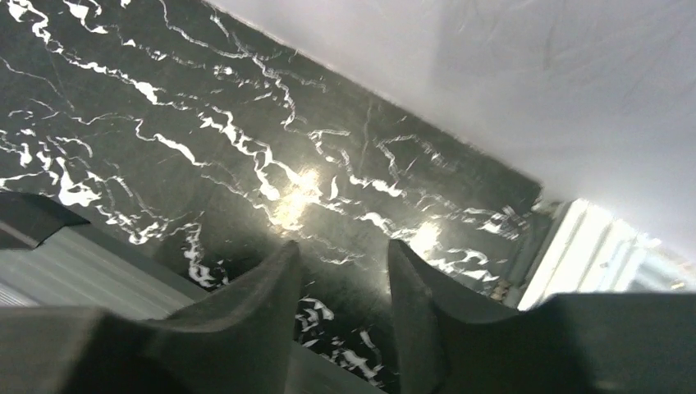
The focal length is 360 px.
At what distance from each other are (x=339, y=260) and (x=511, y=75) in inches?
8.66

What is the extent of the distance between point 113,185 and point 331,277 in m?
0.236

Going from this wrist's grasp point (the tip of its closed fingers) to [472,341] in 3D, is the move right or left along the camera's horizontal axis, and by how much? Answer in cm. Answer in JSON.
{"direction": "right", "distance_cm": 1.8}

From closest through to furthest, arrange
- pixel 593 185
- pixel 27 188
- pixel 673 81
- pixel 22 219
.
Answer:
pixel 22 219 → pixel 673 81 → pixel 593 185 → pixel 27 188

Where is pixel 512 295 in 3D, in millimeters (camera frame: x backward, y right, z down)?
(-358, 166, 96)

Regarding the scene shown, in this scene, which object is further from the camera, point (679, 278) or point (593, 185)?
point (679, 278)

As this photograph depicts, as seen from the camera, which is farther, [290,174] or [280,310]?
[290,174]

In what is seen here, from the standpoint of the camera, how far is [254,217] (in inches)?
13.98

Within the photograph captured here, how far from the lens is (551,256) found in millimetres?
360

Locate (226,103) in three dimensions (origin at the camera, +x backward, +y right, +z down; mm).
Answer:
(-360, -123, -99)

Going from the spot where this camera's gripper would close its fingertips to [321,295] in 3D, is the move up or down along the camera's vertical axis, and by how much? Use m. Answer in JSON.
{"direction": "down", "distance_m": 0.074}

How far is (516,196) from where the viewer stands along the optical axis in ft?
1.193

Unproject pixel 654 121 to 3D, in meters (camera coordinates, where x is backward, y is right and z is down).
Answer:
(-0.221, 0.192, -0.049)

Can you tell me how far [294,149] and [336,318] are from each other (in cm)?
17.4

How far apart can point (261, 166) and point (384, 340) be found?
212mm

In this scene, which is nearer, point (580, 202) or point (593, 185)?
point (593, 185)

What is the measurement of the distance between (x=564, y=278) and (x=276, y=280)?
35.8 cm

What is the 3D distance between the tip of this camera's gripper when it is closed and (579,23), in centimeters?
16.6

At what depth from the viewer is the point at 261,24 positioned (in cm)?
35.8

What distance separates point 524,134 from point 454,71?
0.284 feet

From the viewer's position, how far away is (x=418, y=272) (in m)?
0.102

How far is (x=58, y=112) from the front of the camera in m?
0.355

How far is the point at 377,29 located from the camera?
0.270 m

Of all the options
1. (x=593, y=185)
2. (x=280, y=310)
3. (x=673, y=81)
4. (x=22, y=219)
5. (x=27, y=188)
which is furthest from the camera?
(x=27, y=188)

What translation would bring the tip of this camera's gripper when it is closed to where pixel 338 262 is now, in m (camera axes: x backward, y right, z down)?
(-0.206, -0.008, 0.042)

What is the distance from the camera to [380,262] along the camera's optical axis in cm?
35.6

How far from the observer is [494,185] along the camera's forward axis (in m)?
0.363
